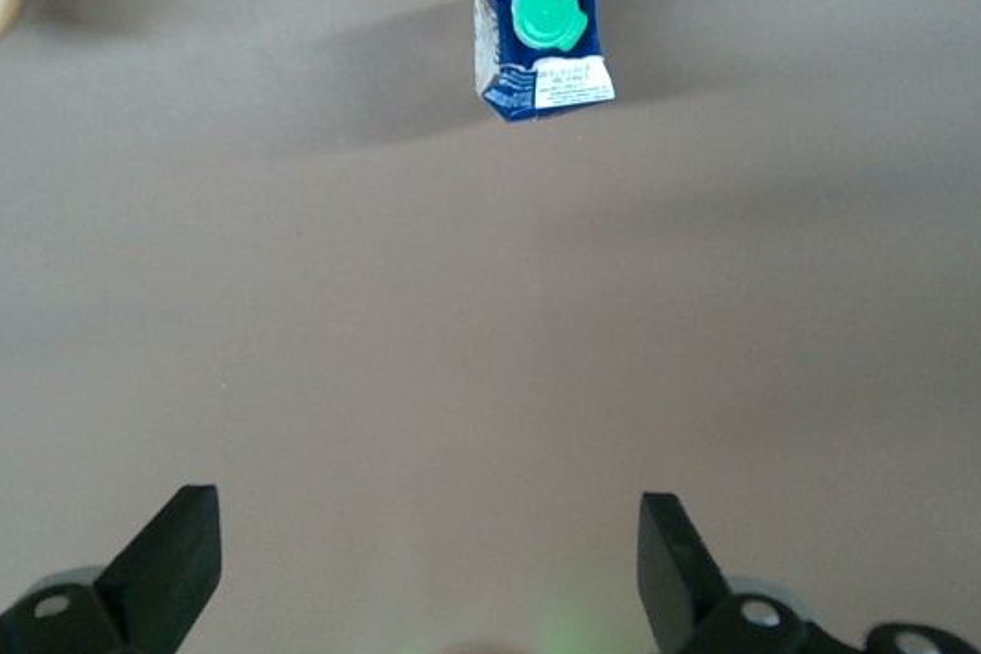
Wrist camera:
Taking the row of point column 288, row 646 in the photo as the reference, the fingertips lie above it.
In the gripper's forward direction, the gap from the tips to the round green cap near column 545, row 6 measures 0.183 m.
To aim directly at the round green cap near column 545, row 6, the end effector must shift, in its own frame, up.
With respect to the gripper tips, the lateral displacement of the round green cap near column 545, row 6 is 0.043 m to the right.
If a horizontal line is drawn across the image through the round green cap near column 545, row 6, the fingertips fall below it.
